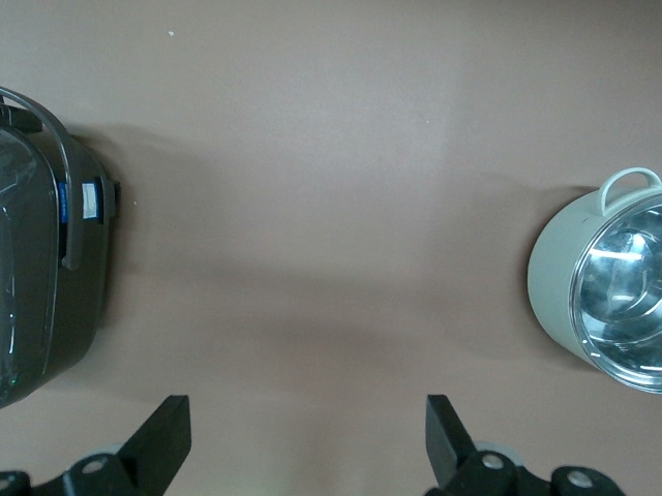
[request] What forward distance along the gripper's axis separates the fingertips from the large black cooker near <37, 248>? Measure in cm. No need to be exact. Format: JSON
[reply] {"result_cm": 27}
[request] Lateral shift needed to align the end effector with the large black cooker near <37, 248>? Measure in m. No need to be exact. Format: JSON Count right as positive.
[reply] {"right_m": -0.31}
